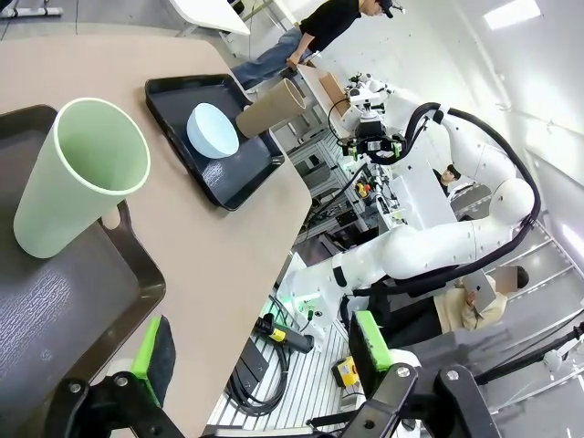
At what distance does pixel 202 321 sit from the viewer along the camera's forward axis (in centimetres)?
44.6

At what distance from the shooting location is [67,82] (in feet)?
1.277

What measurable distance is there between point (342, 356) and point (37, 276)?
98.6 cm

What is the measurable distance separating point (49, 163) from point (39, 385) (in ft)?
0.674

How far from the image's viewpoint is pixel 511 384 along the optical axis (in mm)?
2314

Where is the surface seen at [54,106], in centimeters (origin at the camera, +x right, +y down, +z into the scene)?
(-31.8, -16.5, 35.7)

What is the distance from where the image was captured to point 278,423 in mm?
667

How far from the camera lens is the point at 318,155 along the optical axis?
265.1 centimetres

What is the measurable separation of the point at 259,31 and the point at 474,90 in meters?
2.850

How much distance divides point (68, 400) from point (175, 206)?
442mm

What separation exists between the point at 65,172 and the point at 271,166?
2.164 feet

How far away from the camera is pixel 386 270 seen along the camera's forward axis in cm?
81.4

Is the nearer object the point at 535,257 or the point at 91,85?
the point at 91,85

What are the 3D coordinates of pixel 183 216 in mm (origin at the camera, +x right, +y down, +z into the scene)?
(-160, -15, 506)

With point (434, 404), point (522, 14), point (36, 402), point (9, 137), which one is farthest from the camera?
point (522, 14)

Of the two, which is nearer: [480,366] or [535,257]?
[480,366]

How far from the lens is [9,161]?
27.7 cm

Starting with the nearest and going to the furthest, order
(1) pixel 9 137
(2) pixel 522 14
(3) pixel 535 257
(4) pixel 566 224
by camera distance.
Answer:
(1) pixel 9 137, (2) pixel 522 14, (4) pixel 566 224, (3) pixel 535 257

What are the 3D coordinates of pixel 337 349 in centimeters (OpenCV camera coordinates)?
(17.4, 41.4, 104.6)

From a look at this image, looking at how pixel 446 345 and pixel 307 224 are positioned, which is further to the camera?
pixel 446 345

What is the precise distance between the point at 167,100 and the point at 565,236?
4.001 m

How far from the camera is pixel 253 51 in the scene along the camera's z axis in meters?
3.792

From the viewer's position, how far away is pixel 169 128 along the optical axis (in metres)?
0.520
